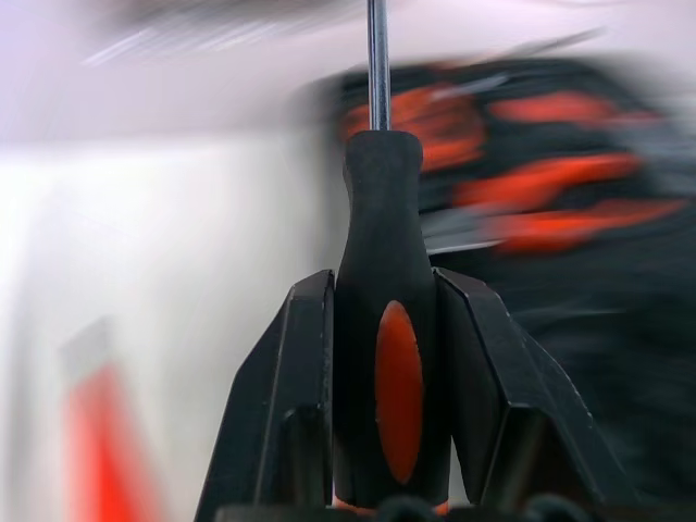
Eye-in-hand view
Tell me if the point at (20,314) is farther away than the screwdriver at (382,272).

Yes

